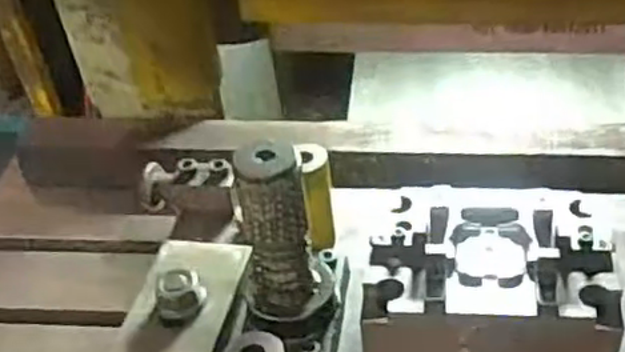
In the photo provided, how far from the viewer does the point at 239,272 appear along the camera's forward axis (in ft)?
2.253

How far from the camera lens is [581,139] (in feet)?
3.073

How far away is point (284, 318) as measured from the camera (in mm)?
612

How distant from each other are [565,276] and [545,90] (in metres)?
0.780

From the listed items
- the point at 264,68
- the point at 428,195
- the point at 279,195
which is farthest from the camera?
the point at 264,68

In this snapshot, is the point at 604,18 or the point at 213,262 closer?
the point at 604,18

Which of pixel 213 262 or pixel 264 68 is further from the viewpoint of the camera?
pixel 264 68

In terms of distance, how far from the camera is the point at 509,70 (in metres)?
1.301

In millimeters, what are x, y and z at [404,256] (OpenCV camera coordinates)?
(67, 58, 567)

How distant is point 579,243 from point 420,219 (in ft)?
0.384

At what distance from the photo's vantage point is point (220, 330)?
0.641m

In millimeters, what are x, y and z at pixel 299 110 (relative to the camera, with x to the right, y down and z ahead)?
(-18, -109, 1381)

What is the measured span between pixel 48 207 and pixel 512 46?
0.851 meters

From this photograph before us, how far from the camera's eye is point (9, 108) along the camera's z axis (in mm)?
1541

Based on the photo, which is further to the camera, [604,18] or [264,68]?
[264,68]

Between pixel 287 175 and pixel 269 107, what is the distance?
80.3cm

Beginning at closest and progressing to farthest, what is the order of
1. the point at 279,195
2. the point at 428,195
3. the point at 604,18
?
1. the point at 604,18
2. the point at 279,195
3. the point at 428,195

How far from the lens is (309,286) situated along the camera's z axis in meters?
0.622

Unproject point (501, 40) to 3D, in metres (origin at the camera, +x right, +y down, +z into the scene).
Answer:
(0.089, -0.063, 0.373)

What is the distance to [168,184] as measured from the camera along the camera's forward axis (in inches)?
31.09

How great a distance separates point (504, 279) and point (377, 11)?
0.858 ft

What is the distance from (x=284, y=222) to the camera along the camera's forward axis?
0.558m
